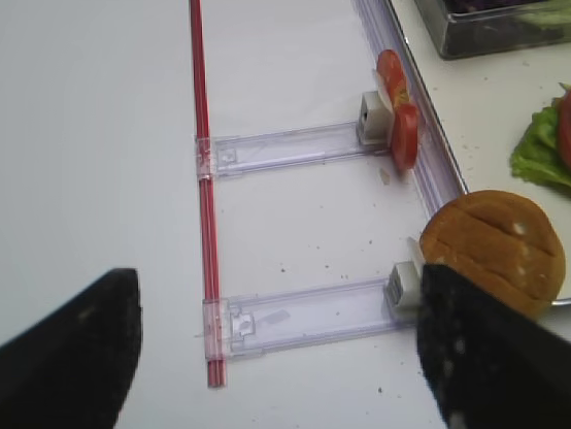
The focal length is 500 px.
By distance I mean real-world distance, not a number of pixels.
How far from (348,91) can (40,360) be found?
1.280ft

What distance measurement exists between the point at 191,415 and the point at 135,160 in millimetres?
201

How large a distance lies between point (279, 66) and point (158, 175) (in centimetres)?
15.2

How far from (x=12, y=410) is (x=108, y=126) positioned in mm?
392

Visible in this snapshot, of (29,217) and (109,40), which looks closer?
(29,217)

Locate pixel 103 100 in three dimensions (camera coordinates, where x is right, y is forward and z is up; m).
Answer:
(-0.162, 0.443, 0.101)

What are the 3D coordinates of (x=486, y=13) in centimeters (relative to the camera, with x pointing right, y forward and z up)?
(16.5, 41.2, 16.5)

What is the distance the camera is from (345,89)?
17.17 inches

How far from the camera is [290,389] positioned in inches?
12.40

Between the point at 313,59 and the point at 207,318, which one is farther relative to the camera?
the point at 313,59

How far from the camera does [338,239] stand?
36.4cm

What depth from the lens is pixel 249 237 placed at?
14.48 inches

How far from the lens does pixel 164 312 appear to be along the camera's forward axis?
34.2cm

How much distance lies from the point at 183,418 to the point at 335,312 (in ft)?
0.369

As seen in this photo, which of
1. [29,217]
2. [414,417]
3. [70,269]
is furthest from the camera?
[29,217]

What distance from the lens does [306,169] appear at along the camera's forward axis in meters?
0.395

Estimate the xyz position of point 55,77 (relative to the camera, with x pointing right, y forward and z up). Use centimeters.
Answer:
(-21.3, 46.0, 12.6)

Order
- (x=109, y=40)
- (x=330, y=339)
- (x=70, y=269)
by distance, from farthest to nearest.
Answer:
(x=109, y=40), (x=70, y=269), (x=330, y=339)

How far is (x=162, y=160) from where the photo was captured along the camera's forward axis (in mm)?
406

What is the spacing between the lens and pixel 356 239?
0.363 metres

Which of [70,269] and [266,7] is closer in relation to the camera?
[70,269]

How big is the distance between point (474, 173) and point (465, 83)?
9.4 cm

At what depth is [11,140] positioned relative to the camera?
1.390 feet
